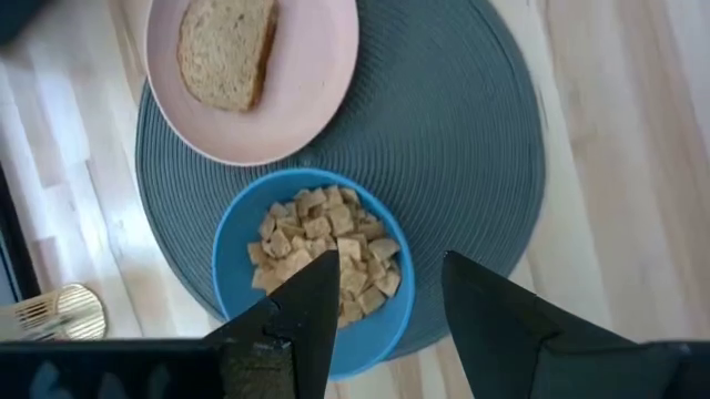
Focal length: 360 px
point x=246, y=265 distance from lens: 29 centimetres.
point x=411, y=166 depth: 29 centimetres.
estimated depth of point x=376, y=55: 29 centimetres.
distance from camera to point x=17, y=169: 41 centimetres.
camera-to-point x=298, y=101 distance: 30 centimetres.
